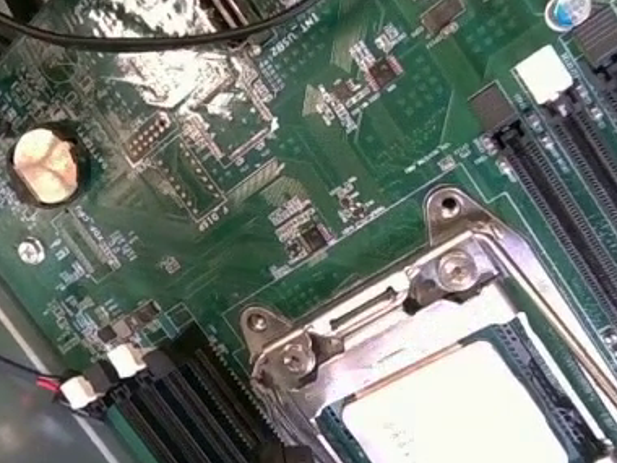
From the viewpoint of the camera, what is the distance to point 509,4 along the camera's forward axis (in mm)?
138

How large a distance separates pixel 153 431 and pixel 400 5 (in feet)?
0.427

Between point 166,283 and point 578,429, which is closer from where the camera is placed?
point 578,429

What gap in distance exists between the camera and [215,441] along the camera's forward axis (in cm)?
17.8

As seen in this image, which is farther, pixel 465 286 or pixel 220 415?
pixel 220 415

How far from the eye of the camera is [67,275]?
0.180 meters

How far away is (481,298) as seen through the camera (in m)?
0.147

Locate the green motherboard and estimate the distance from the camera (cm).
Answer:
[202, 108], 15.7 cm

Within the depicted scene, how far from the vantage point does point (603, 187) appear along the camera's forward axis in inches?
5.45

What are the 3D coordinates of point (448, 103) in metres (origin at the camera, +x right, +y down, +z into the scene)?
(0.030, -0.027, 0.145)

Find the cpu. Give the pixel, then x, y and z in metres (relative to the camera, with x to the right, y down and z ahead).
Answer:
[461,423], at (0.037, 0.046, 0.154)

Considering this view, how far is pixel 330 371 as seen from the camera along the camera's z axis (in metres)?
0.159

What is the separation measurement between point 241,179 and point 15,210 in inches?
2.77

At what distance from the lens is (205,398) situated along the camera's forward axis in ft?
0.573

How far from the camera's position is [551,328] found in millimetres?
147

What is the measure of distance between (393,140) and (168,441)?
4.18 inches

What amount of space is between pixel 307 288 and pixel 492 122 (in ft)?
0.203

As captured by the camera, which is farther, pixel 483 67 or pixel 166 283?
pixel 166 283

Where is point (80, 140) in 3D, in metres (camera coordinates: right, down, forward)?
(-0.060, -0.024, 0.166)
